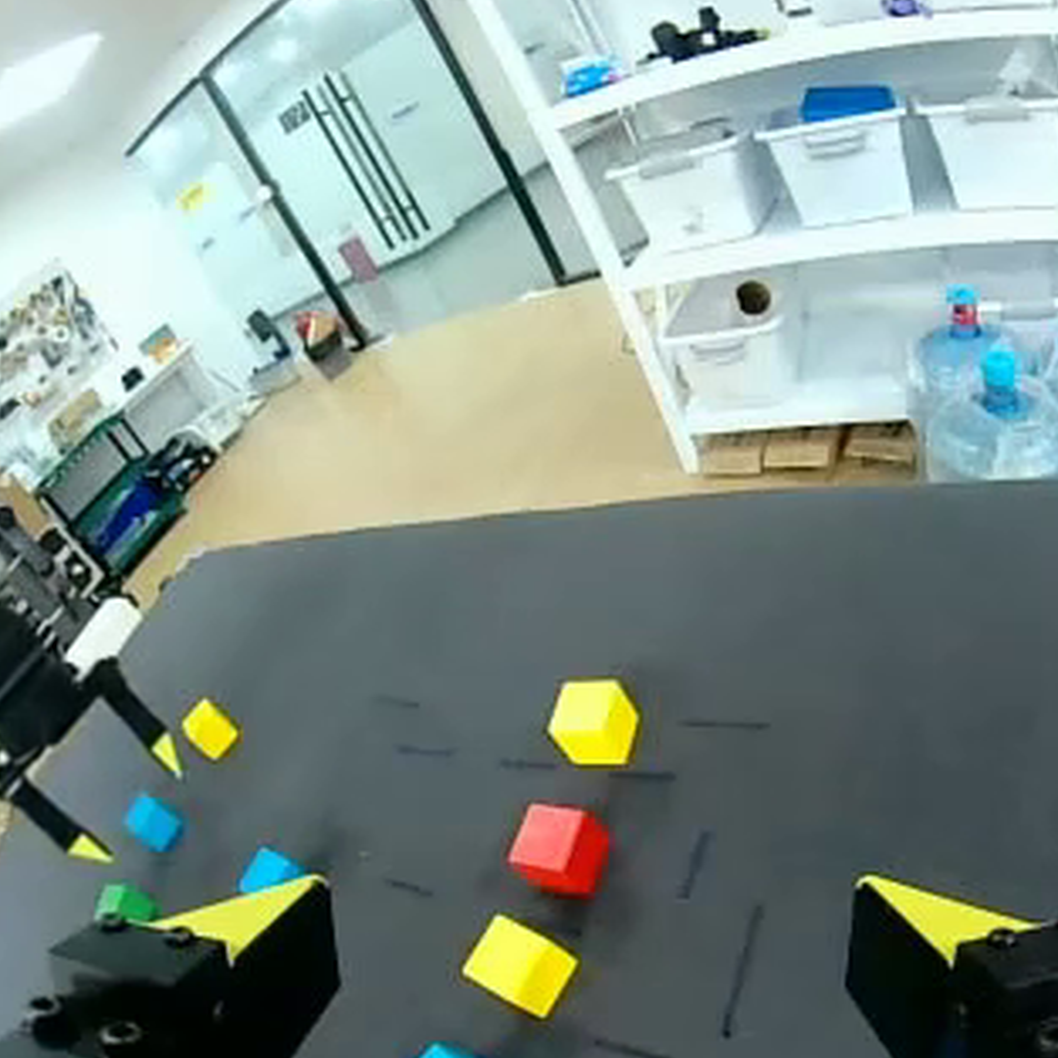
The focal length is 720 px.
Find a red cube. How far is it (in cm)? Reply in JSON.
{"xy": [562, 846], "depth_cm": 29.7}
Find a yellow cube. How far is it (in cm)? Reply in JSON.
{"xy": [515, 965], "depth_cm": 26.6}
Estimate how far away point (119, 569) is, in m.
3.411
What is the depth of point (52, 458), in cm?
333.5
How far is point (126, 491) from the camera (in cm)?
352.4
